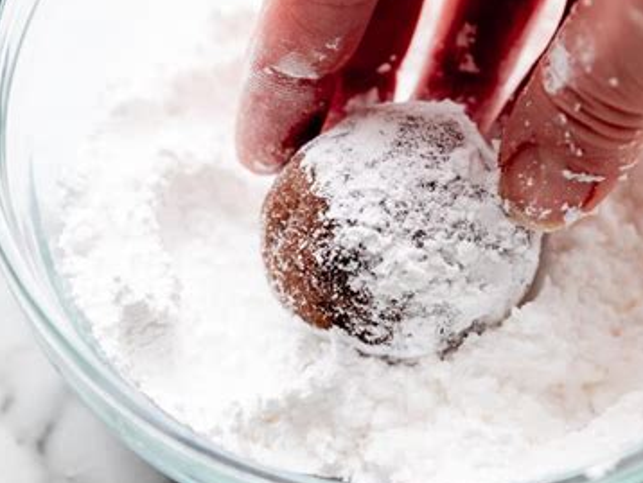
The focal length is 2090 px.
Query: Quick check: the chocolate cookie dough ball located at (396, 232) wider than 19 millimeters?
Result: yes
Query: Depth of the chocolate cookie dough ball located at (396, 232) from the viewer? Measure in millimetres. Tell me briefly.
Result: Looks like 302 millimeters.
